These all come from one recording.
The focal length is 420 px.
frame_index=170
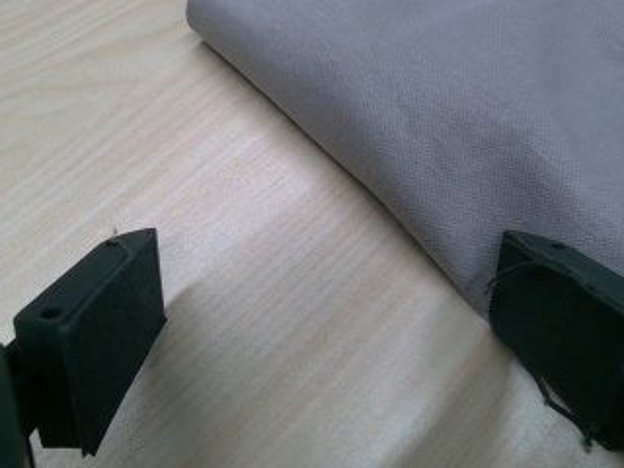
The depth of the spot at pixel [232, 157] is 12.5 cm.
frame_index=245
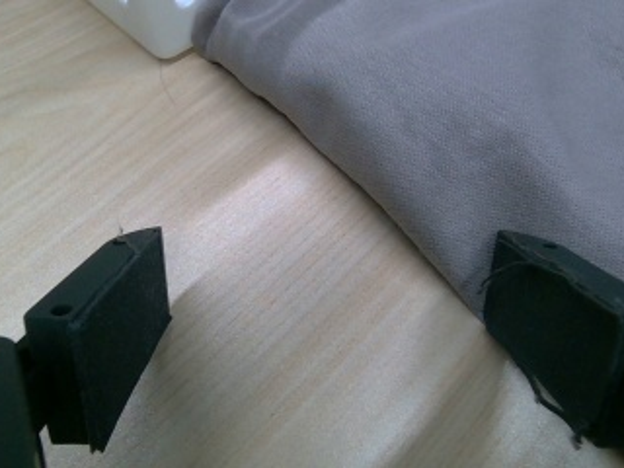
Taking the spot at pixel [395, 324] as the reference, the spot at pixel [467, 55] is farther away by 2.1 cm.
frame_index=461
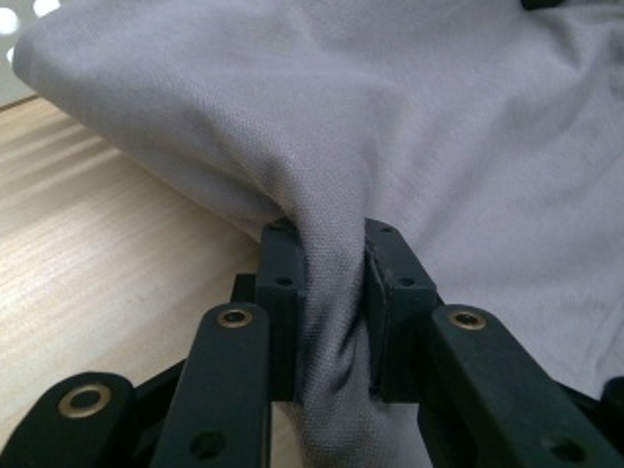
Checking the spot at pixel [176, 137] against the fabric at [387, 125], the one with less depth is the spot at pixel [176, 137].
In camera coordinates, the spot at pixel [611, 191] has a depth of 18.0 cm.
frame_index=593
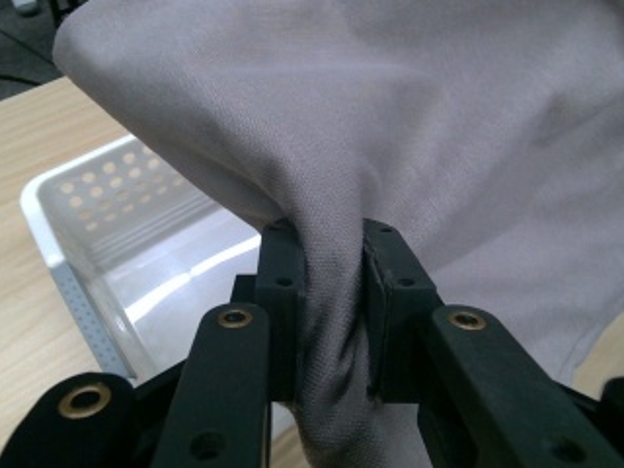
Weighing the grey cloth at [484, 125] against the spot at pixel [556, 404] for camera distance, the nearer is the spot at pixel [556, 404].
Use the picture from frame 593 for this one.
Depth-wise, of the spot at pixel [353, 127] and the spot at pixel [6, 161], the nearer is the spot at pixel [353, 127].
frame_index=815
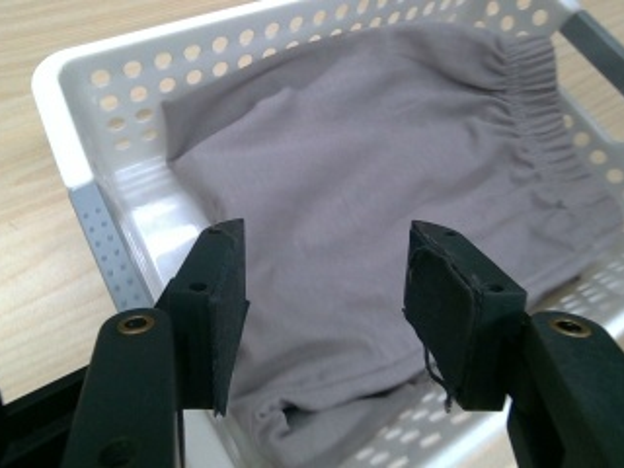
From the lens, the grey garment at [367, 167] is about 24.4 cm away.
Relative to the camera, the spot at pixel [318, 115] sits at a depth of 24.9 cm.
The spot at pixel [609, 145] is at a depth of 26.7 cm.
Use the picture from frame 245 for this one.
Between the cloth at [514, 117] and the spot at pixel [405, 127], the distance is 2.8 cm.
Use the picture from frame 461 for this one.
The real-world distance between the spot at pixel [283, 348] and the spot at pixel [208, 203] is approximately 5.7 cm.
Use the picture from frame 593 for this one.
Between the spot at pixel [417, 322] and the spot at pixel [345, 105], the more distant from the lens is the spot at pixel [345, 105].
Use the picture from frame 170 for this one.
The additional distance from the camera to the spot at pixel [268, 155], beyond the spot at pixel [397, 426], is 3.3 cm.
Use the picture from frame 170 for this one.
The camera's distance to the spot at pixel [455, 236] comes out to 9.8 cm.
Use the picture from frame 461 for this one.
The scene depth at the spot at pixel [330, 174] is 9.6 cm.
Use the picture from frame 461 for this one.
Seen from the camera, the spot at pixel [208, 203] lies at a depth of 12.1 cm.
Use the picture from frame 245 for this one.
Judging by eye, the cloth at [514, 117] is 11.3 cm from the camera.
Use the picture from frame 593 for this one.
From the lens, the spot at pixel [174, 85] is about 9.3 cm away.
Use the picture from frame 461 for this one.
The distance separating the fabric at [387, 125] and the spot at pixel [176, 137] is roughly 6.8 cm.
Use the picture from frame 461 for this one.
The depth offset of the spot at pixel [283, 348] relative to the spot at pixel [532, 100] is -8.8 cm.
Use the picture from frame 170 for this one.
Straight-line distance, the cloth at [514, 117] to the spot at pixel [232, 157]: 7.6 cm.
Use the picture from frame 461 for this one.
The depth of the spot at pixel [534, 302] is 15.2 cm.
